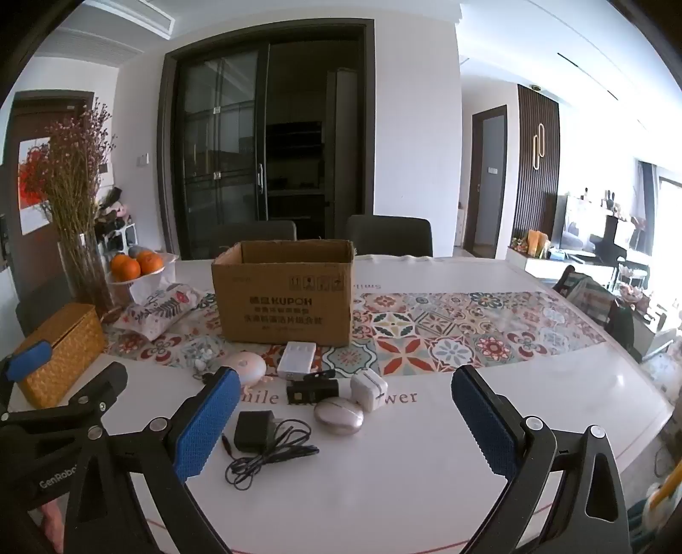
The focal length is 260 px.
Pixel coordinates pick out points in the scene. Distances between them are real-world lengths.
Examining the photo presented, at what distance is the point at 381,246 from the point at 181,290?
0.779 m

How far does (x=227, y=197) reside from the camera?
1668 millimetres

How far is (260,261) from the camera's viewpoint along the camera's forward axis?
517 mm

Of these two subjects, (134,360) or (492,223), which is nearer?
(134,360)

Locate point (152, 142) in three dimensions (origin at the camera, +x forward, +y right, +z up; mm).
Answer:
(1315, -1424, 1118)

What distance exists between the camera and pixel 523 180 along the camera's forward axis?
2.181 meters

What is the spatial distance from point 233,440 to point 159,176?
1.997 metres

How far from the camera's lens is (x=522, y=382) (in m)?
0.344

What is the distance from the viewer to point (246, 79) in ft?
4.199

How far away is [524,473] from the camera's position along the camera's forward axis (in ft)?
0.145

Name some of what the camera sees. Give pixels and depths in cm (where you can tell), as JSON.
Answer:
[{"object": "white dome", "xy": [246, 368], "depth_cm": 34.8}, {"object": "open cardboard box", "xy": [284, 304], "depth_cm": 40.6}, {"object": "oval case", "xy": [338, 418], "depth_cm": 28.5}, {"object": "white rectangular charger", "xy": [297, 360], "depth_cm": 39.2}, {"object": "wicker box", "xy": [59, 358]}, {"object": "white plug cube", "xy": [368, 389], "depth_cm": 30.5}]

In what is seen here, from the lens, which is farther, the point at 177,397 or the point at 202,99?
the point at 202,99

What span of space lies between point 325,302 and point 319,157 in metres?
1.736

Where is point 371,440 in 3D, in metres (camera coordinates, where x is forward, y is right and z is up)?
(0.280, 0.032, -0.177)

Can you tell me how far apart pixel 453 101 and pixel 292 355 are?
184.3cm

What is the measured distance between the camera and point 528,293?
2.130 ft

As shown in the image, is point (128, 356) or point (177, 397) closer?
point (177, 397)

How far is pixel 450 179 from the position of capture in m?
1.546
